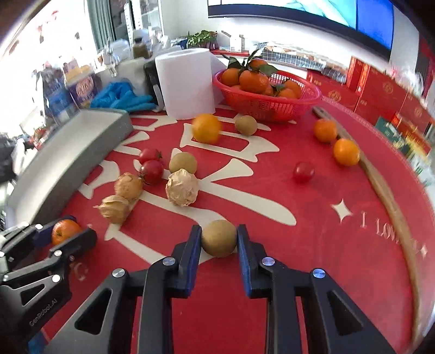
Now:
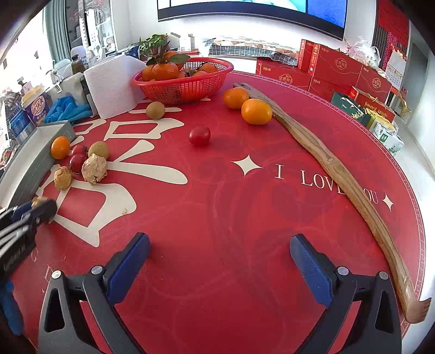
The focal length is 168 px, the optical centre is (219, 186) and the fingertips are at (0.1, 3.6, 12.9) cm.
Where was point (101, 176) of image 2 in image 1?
[194, 200]
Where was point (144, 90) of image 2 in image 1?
[227, 96]
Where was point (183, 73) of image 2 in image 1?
[270, 86]
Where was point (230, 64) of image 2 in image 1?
[317, 90]
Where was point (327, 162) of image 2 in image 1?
[394, 213]
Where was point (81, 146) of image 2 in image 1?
[155, 150]
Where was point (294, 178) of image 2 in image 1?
[373, 227]
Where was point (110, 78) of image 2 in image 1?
[189, 73]
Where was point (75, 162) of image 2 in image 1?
[152, 172]
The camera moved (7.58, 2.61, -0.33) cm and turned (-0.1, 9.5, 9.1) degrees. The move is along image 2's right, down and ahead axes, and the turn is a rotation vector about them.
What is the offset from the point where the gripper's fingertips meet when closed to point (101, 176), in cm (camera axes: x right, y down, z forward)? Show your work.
Match in image 1: (194, 200)
Lens distortion: too large to triangulate
Depth ≈ 13.8 cm
Right of the camera ≈ -11.8 cm
Down from the camera ≈ -1.0 cm
From the fingertips = (right, down, depth) - fingertips = (-11.8, -1.0, 13.8) - (0.1, 3.6, 12.9) = (-11.9, -4.6, 0.9) cm
Between the fingers? no
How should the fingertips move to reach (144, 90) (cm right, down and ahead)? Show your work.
Match in image 1: (227, 96)
Lens distortion: too large to triangulate
Depth ≈ 20.5 cm
Right of the camera ≈ -11.3 cm
Down from the camera ≈ -14.4 cm
From the fingertips = (right, down, depth) - fingertips = (-11.3, -14.4, 20.5) - (0.1, 3.6, 12.9) = (-11.4, -18.0, 7.6) cm
Between the fingers? no
